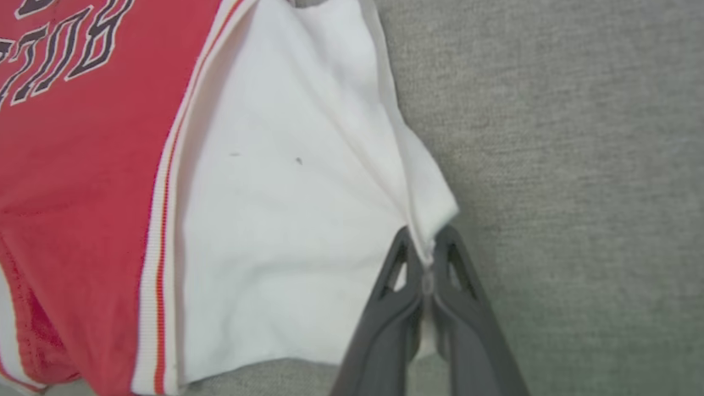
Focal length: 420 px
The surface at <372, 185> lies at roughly twelve centimetres from the camera.
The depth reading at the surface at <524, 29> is thirteen centimetres.
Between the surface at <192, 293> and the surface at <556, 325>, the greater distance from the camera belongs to the surface at <192, 293>.
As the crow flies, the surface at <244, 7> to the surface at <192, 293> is eleven centimetres.
